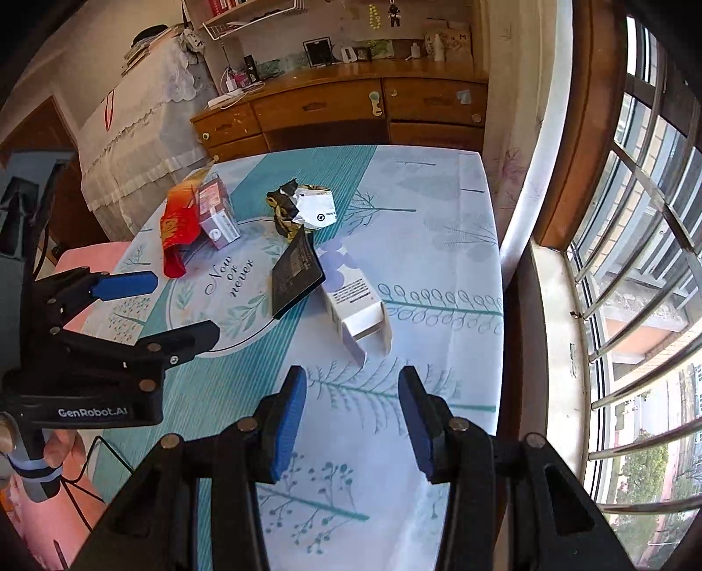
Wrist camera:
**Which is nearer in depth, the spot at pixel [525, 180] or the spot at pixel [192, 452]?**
The spot at pixel [192, 452]

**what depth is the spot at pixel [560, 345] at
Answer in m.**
0.503 m

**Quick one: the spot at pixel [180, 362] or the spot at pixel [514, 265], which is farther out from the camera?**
The spot at pixel [514, 265]

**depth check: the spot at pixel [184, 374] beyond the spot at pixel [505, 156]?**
No

